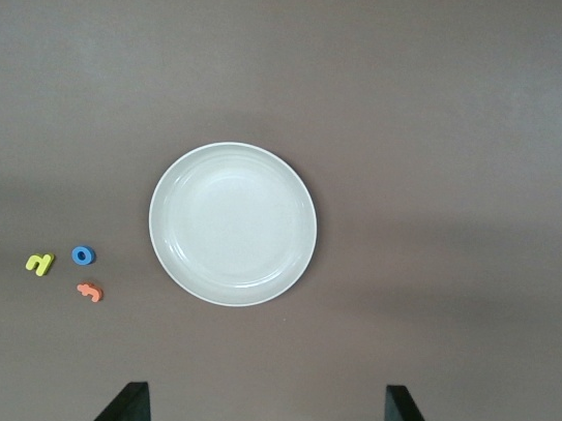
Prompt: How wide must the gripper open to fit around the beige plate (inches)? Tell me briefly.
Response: About 7.8 inches across.

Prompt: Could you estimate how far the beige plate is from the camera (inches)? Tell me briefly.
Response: It's roughly 19.3 inches from the lens.

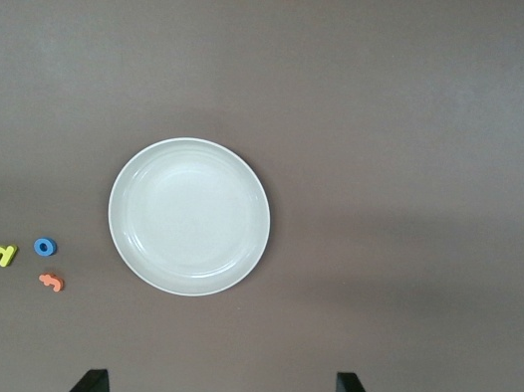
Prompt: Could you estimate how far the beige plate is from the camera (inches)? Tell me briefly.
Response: It's roughly 19.2 inches from the lens.

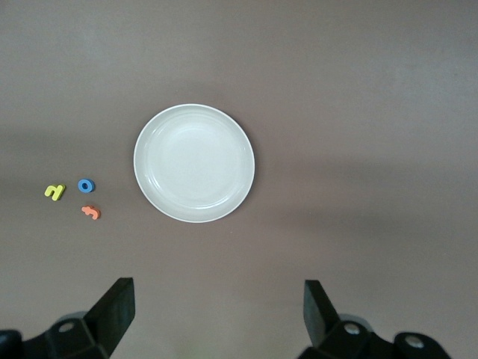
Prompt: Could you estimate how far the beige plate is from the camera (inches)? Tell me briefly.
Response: It's roughly 19.2 inches from the lens.

